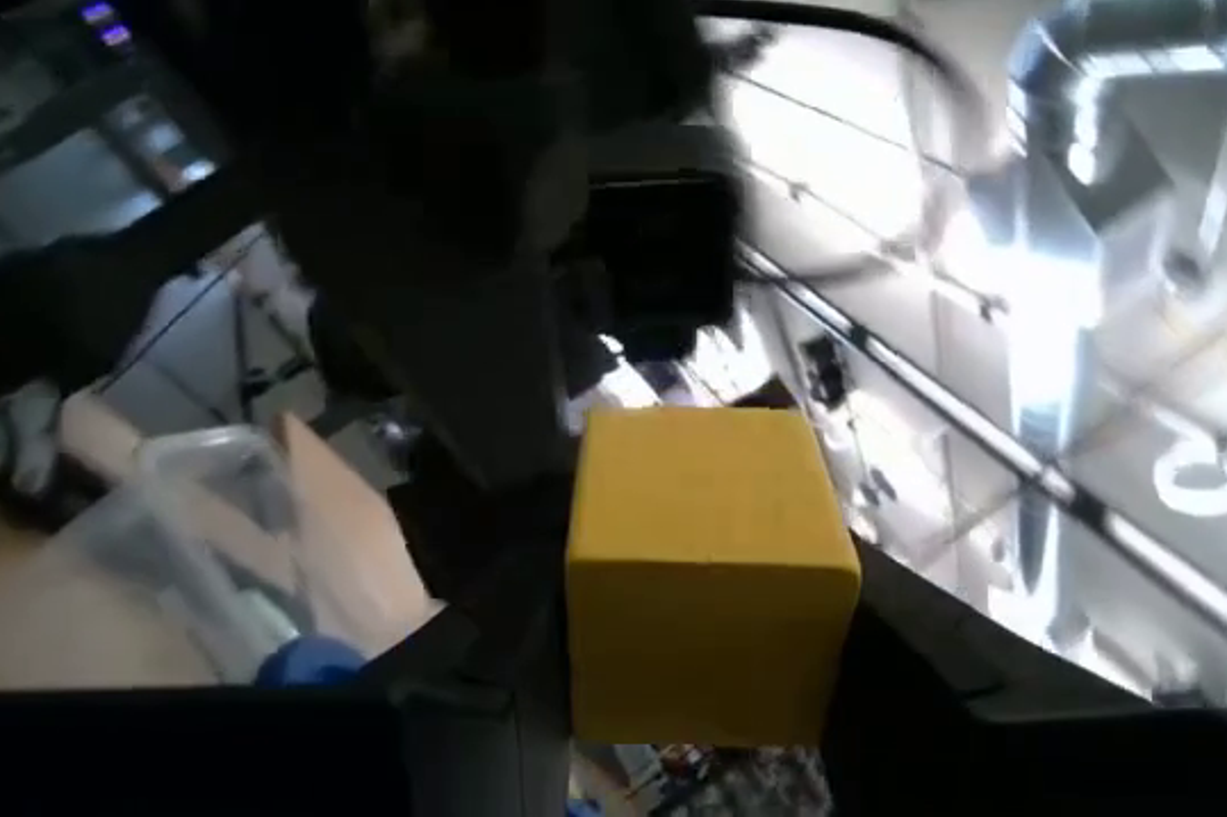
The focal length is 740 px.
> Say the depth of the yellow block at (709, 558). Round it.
I'd say 8 centimetres.
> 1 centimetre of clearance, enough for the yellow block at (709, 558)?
no
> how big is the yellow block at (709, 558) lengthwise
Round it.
Approximately 4 centimetres.
